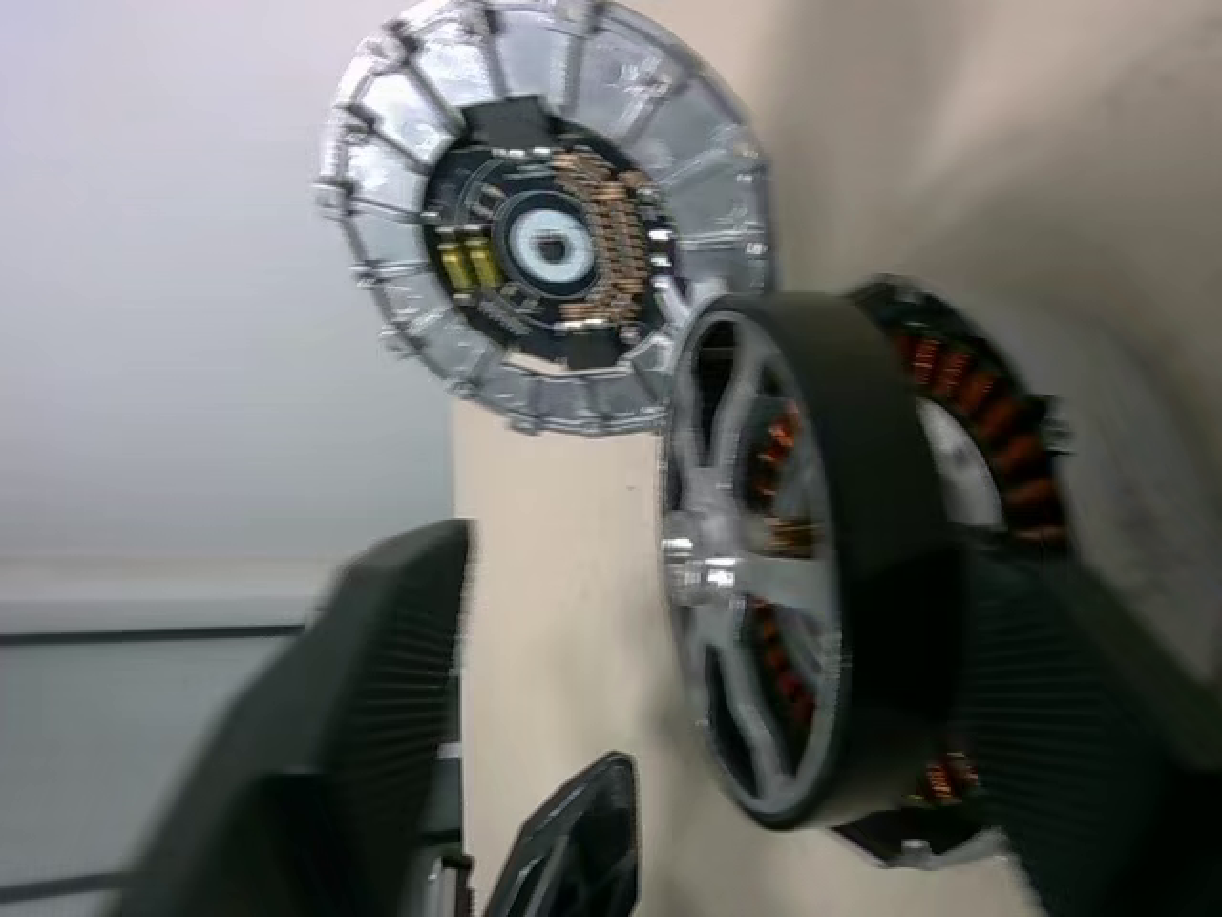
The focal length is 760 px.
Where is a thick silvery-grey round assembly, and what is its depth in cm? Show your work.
Location: (545, 180)
Edges: (333, 217), (768, 217)
Size in pixels = 768 − 333 = 435 px
Physical size ≈ 8.6 cm
Distance from the camera = focal length × physical size ÷ size in pixels = 760 × 8.6 ÷ 435 = 15.0 cm
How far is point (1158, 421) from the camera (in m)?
0.10
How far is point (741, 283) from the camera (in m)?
0.14
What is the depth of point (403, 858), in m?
0.07
